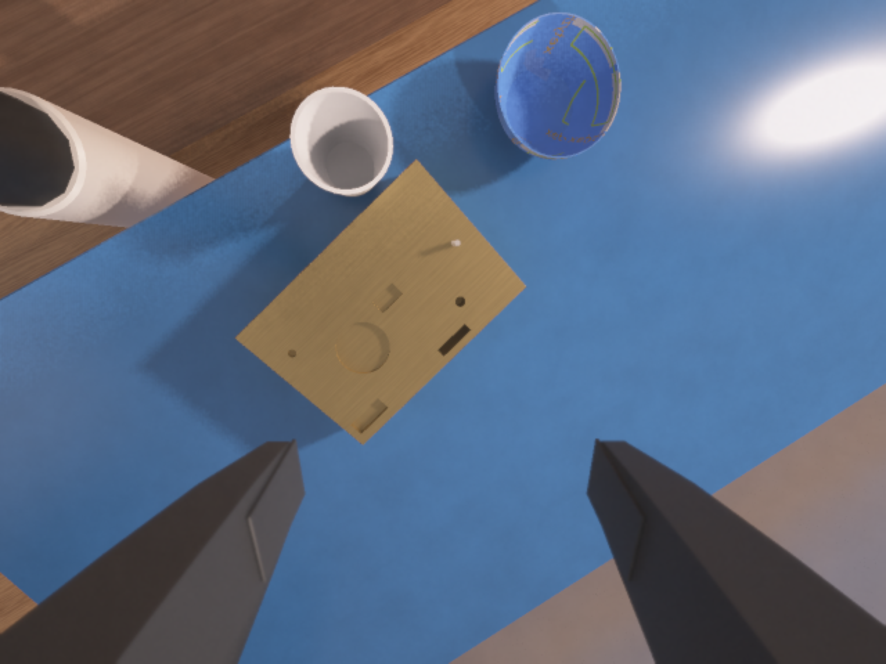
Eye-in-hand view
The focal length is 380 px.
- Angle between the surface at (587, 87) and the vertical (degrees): 35
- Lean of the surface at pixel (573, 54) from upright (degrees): 32
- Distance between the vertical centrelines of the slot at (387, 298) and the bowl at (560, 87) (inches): 9
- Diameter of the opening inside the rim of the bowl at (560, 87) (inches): 4
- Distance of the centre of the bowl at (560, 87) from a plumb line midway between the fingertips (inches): 9
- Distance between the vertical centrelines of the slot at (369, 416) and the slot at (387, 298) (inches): 4
